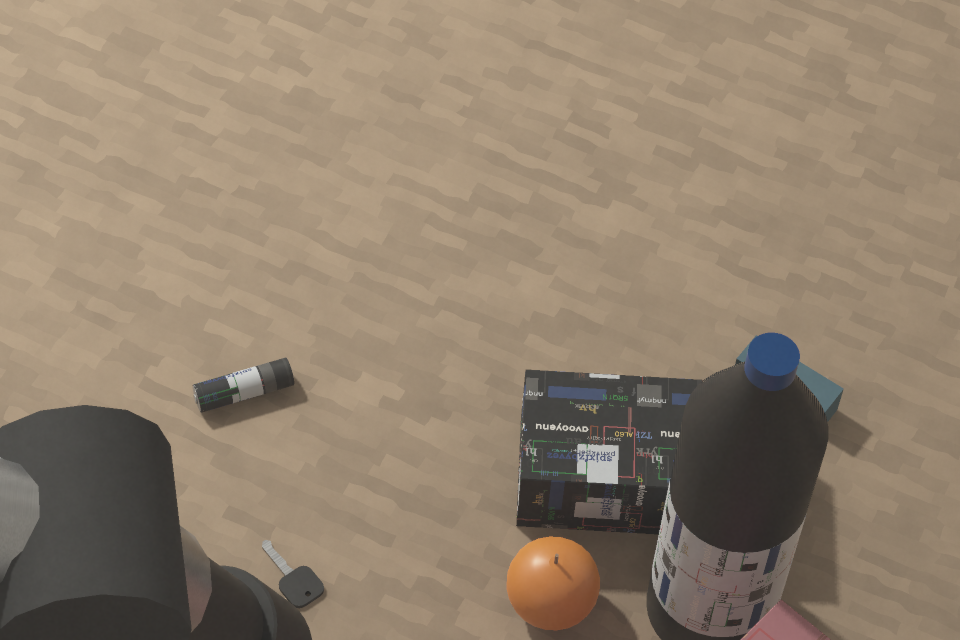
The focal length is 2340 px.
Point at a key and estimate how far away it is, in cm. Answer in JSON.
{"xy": [295, 580], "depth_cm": 159.6}
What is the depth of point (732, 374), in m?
1.38
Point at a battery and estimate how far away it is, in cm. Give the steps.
Location: (243, 385)
Opposite edges: (194, 399), (291, 370)
Apparent size = √((291 − 194)² + (399 − 370)²) = 101 px
True size ≈ 7.2 cm
Depth = focal length × true size ÷ apparent size = 2340 × 7.2 ÷ 101 = 166.8 cm
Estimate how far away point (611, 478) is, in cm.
158.0
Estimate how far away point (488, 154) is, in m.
1.82
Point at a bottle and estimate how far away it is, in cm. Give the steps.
Location: (736, 496)
Opposite edges: (671, 476), (808, 504)
Apparent size = √((808 − 671)² + (504 − 476)²) = 140 px
True size ≈ 8.5 cm
Depth = focal length × true size ÷ apparent size = 2340 × 8.5 ÷ 140 = 142.1 cm
